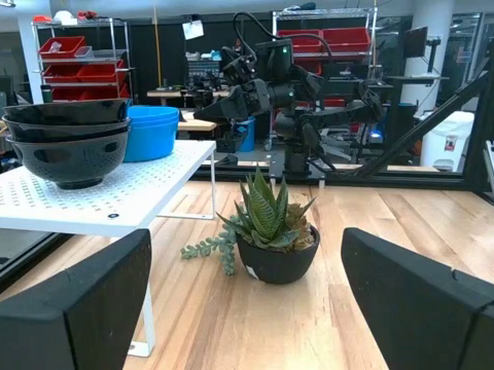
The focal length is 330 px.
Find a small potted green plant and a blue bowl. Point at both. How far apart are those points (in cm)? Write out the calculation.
Small potted green plant: at (275, 236), depth ≈ 37.8 cm
Blue bowl: at (151, 139), depth ≈ 44.4 cm
Difference in the image plane ≈ 19.5 cm
Depth difference = 44.4 − 37.8 = 6.6 cm
Total distance = √(difference in the image plane² + depth difference²) = √(19.5² + 6.6²) = 20.6 cm
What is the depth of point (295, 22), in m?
4.181
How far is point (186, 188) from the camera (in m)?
0.757
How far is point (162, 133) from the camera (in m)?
0.451
